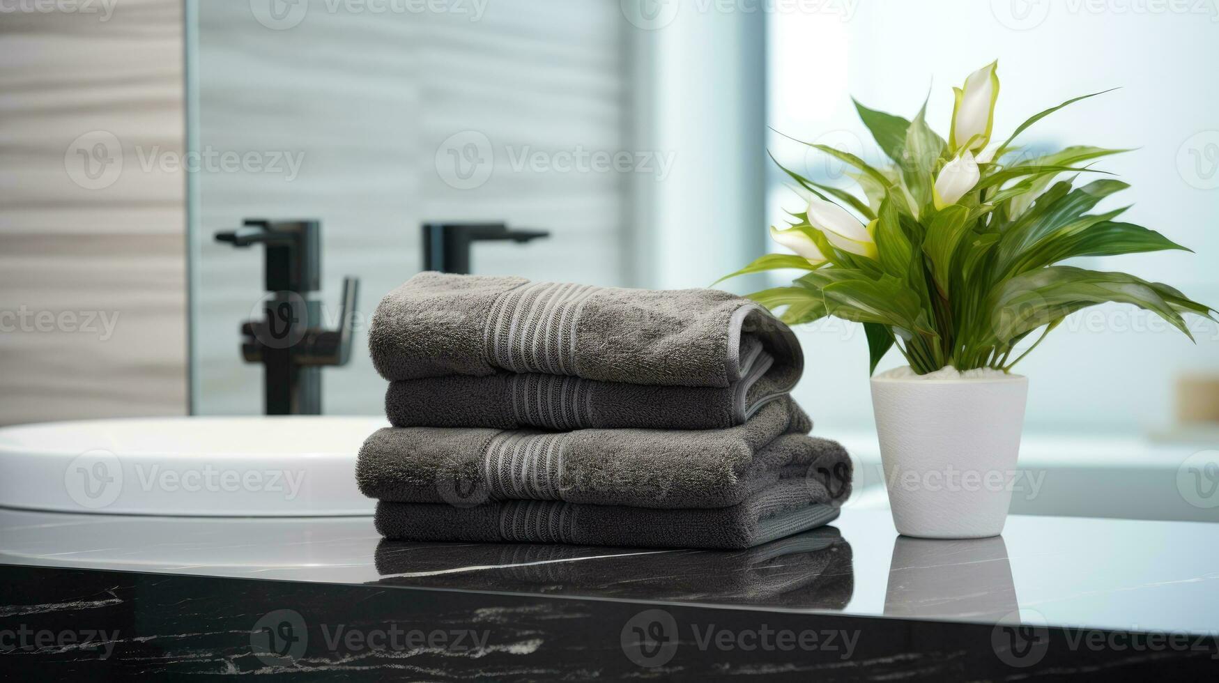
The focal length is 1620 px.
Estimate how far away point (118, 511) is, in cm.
127.3
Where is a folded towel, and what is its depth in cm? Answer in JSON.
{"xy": [597, 463], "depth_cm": 107.3}
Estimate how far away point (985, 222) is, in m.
1.15
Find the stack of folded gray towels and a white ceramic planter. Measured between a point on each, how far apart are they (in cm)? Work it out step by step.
Stack of folded gray towels: pixel (590, 419), depth ≈ 110.6 cm
White ceramic planter: pixel (950, 451), depth ≈ 113.4 cm
Gap across the image ≈ 25.3 cm
Depth gap = 113.4 − 110.6 = 2.8 cm
Total distance = √(gap across the image² + depth gap²) = √(25.3² + 2.8²) = 25.5 cm
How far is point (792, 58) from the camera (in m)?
1.61
